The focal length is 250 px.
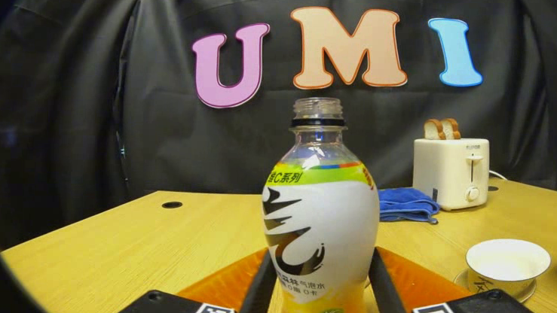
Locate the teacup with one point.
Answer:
[506, 263]

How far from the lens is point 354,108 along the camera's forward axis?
61.7cm

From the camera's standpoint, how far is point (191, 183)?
28.12 inches

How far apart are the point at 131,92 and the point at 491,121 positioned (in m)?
1.199

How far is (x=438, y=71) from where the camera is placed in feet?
1.897

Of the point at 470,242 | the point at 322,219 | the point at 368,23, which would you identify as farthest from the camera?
the point at 368,23

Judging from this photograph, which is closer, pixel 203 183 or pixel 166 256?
pixel 166 256

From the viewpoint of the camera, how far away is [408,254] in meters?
0.253

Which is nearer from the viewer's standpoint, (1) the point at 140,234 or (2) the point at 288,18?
(1) the point at 140,234

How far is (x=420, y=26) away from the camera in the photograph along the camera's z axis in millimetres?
563

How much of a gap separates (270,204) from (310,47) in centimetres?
62.0

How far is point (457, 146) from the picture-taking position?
354mm

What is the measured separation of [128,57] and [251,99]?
51.5 cm

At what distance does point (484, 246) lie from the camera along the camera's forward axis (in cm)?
14.0

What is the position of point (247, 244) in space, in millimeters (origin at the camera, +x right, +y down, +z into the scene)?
(-52, 152, 348)

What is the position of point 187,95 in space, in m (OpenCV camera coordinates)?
(-0.286, -0.206, 0.683)

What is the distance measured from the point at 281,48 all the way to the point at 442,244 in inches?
25.82

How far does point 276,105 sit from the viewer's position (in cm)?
65.4
